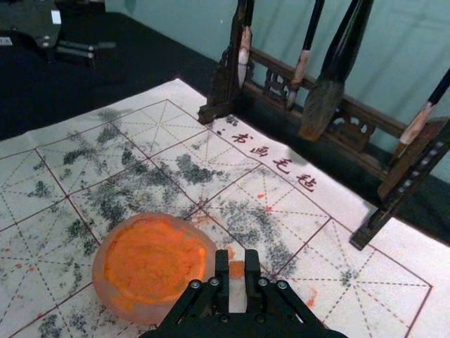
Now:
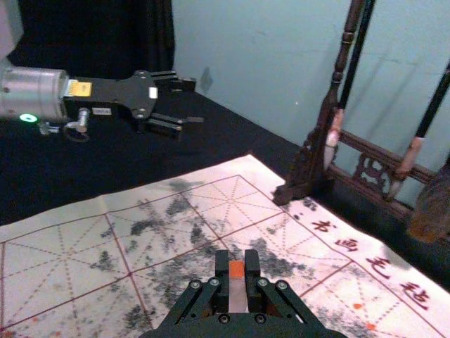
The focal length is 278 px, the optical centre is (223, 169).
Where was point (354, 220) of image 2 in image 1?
[269, 130]
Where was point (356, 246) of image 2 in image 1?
[266, 151]
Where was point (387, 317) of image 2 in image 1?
[281, 200]
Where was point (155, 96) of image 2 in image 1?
[59, 21]
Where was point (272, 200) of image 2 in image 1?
[197, 120]
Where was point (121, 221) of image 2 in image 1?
[53, 153]
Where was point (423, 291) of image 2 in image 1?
[313, 179]
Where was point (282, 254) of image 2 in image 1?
[204, 165]
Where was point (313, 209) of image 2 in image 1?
[235, 124]
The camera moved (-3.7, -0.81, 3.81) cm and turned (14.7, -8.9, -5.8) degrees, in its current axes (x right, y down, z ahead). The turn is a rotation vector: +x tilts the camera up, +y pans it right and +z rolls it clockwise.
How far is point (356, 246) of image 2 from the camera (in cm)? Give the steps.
Same point in image 1: (266, 151)
Lens distortion: small
Without the rotation = (266, 151) rotated by (-14.7, 8.9, 5.8) degrees = (311, 231)
Parallax in x = 311 - 356 = -45 px
Pixels from centre = 311 - 223 = 88 px
Depth = (focal length · move right - pixels from centre · move ahead) / parallax = (278 · (-3.7) - 88 · 3.81) / (-45) = (-1028.6 - 335.28) / (-45) = -1363.88 / (-45) = 30.3 cm
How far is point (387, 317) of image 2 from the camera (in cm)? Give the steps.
Same point in image 1: (281, 200)
Lens distortion: small
Without the rotation = (281, 200) rotated by (-14.7, 8.9, 5.8) degrees = (326, 288)
Parallax in x = 326 - 387 = -61 px
Pixels from centre = 326 - 223 = 103 px
Depth = (focal length · move right - pixels from centre · move ahead) / parallax = (278 · (-3.7) - 103 · 3.81) / (-61) = (-1028.6 - 392.43) / (-61) = -1421.03 / (-61) = 23.3 cm
